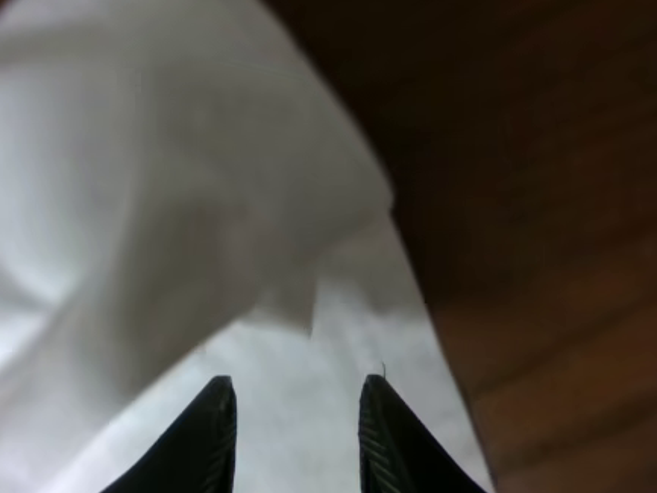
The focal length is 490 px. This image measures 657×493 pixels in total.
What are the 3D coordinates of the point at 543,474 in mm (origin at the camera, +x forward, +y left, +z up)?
(131, -55, -59)

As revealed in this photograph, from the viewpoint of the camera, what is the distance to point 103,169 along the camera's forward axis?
4.25 inches

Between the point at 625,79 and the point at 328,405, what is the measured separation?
10.2cm

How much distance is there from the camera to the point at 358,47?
0.353 ft

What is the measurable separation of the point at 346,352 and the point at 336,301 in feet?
0.045

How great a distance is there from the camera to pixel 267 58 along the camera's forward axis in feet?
0.351

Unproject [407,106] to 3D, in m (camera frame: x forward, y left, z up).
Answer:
(0.110, -0.017, 0.031)

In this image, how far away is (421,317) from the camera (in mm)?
122

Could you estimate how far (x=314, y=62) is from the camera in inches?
4.26

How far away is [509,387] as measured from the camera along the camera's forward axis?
126 millimetres

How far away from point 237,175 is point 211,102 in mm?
17

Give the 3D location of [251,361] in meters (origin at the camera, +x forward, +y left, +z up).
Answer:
(0.125, 0.020, -0.029)

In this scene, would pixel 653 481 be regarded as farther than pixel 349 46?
Yes

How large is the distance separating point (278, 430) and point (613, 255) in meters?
0.092

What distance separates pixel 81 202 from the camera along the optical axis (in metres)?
0.109

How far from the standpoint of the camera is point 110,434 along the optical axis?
0.130m

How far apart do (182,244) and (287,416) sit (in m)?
0.053

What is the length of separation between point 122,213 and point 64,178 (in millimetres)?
16

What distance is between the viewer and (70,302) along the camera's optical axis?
114mm
